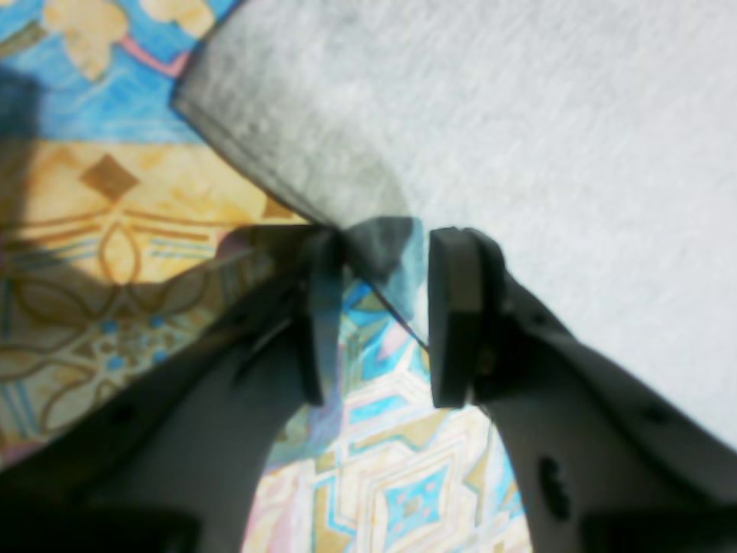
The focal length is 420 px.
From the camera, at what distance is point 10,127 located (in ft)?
0.253

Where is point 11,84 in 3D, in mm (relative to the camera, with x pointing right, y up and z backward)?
(-61, 33, -76)

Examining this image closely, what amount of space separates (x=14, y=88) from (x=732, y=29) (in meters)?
0.250

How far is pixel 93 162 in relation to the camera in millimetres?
84

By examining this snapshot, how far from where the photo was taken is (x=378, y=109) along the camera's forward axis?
4.12 inches

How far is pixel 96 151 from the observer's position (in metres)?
0.083

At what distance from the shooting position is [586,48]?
13.1cm

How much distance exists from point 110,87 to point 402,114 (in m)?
0.062

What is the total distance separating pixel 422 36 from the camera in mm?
107

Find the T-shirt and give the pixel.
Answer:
(629, 191)

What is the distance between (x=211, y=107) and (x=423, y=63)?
54mm

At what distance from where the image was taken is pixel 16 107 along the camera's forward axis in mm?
77

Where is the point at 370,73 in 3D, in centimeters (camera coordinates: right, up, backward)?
(0.1, 5.0, -10.3)

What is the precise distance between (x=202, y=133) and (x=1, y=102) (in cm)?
3.2

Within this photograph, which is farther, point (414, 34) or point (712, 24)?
point (712, 24)

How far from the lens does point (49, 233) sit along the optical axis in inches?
3.28

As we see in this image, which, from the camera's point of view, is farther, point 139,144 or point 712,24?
point 712,24
